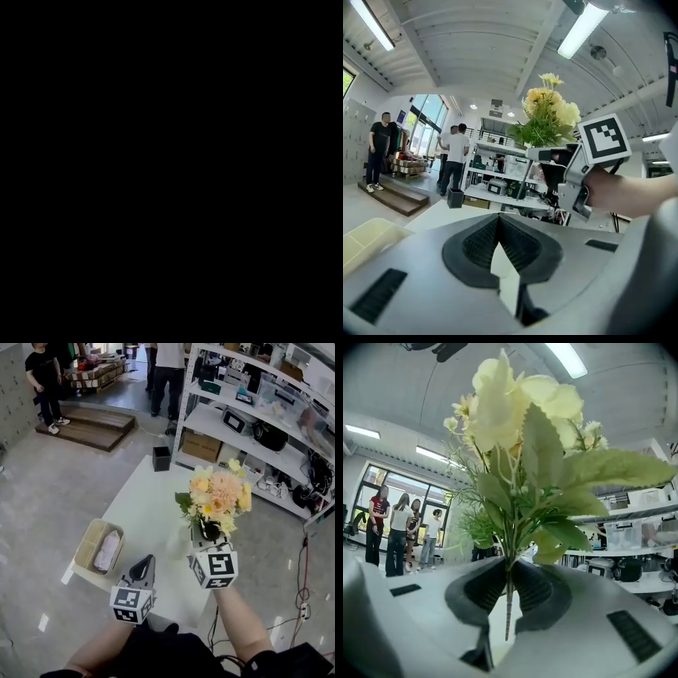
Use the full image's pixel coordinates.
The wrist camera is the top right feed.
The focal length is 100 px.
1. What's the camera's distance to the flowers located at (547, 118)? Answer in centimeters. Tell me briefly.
The flowers located at (547, 118) has a depth from the camera of 20.2 centimeters.
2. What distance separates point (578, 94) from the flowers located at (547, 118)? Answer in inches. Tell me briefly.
The flowers located at (547, 118) lies at a distance from point (578, 94) of about 91.6 inches.
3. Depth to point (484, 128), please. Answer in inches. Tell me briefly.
Seen from the camera, point (484, 128) lies at a depth of 72.6 inches.
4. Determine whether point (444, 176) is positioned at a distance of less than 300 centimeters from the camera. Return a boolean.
True
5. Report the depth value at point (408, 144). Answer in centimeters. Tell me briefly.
Along the camera's viewing axis, point (408, 144) is 239.0 centimeters out.
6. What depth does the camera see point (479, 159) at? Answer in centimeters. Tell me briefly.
The z-distance from the camera to point (479, 159) is 147.1 centimeters.
